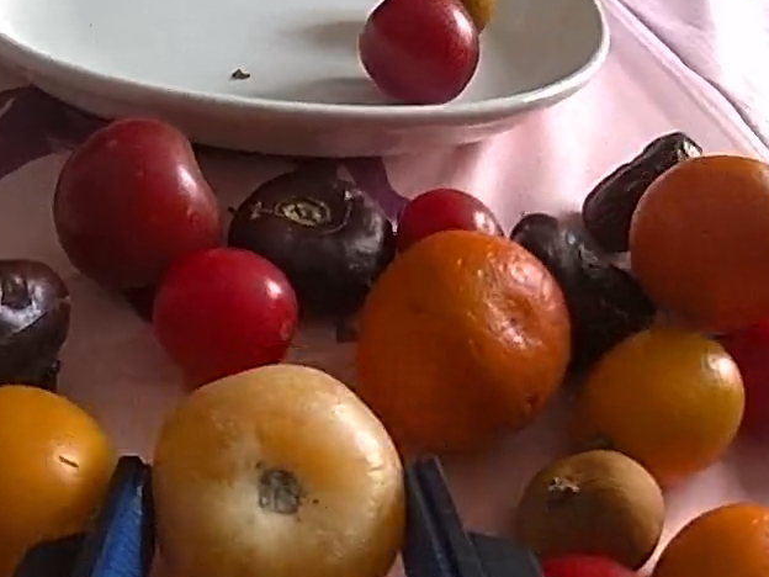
Operator: Considering the gripper fingers open to 10 cm, is the small orange fruit at (467, 340) too wide to fit between them? Reply YES or NO.
Robot: NO
Operator: Someone wants to drag the red fruit at (132, 196) to the small orange fruit at (467, 340). Do they drag it right or left in the picture?
Robot: right
Operator: To reach the red fruit at (132, 196), which vertical direction in the picture must the small orange fruit at (467, 340) travel?
Robot: up
